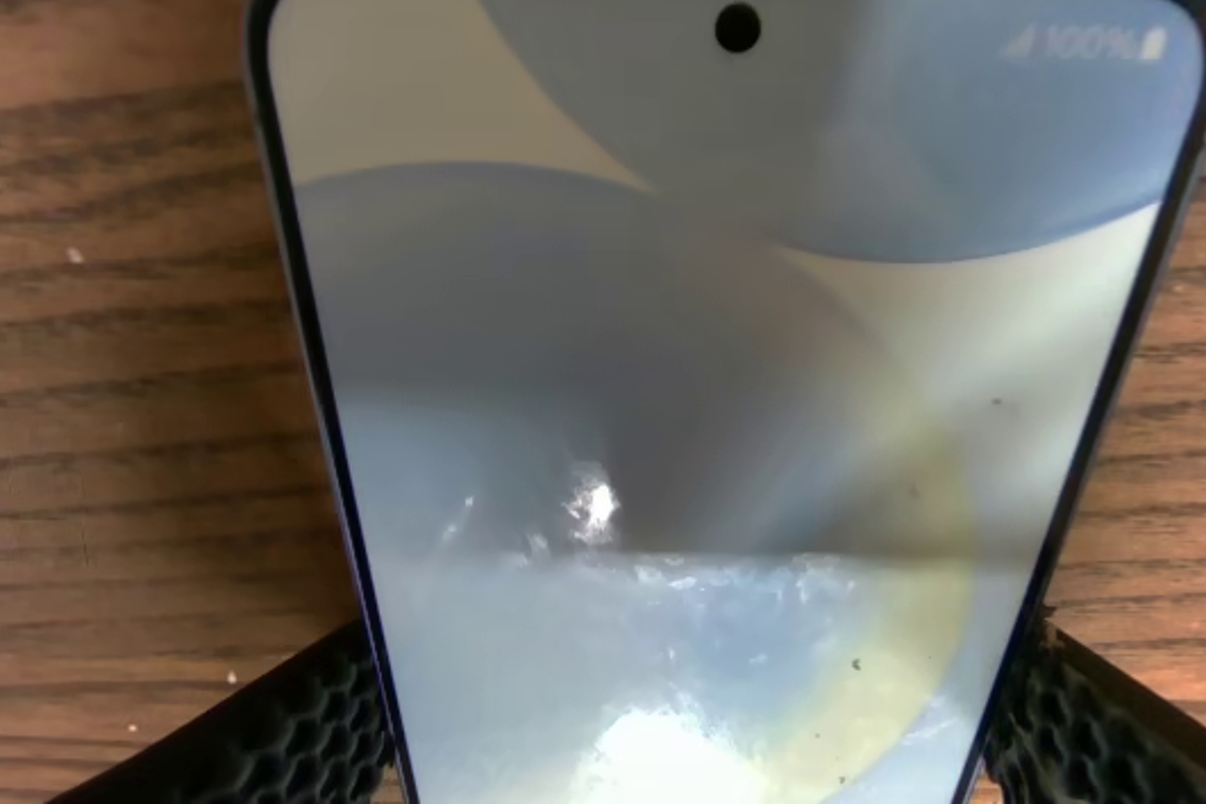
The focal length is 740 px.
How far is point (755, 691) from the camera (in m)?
0.080
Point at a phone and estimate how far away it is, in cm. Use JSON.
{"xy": [730, 237], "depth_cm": 5.7}
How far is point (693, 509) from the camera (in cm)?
6.9
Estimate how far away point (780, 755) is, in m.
0.086
